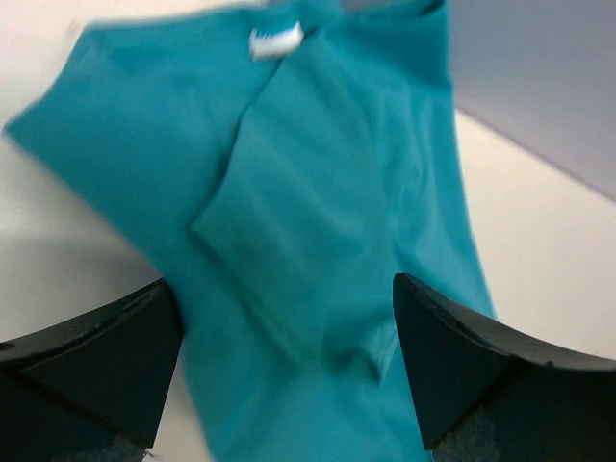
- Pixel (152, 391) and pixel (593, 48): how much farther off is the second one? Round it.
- From the viewpoint, pixel (593, 48) is farther than pixel (152, 391) by approximately 3 inches.
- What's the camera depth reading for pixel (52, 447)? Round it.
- The distance between the lens and pixel (52, 447) is 3 inches.
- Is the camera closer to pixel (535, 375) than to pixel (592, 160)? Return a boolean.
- true
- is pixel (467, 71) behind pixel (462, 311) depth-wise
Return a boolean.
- true
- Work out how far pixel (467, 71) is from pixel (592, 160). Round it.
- The estimated distance from pixel (592, 160) to pixel (467, 71) is 7 inches.
